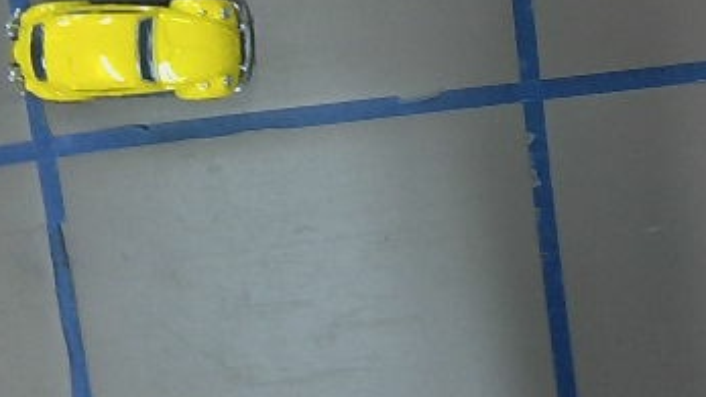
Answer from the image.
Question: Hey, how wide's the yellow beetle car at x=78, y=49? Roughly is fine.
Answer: 41 millimetres

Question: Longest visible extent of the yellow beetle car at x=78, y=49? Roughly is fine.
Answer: 109 millimetres

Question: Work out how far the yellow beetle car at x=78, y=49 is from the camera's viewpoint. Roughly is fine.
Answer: 424 millimetres

